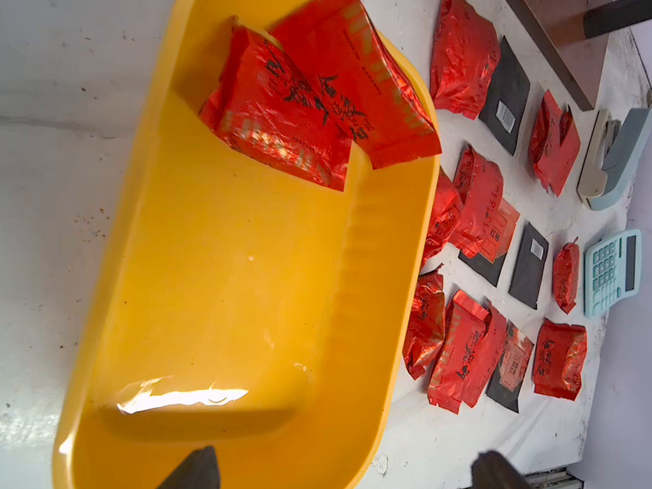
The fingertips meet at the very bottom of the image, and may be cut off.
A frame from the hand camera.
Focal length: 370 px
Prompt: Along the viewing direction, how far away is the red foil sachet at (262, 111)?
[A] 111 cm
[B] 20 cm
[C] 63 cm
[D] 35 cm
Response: [B] 20 cm

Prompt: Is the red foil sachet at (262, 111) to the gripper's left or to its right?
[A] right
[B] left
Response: [B] left

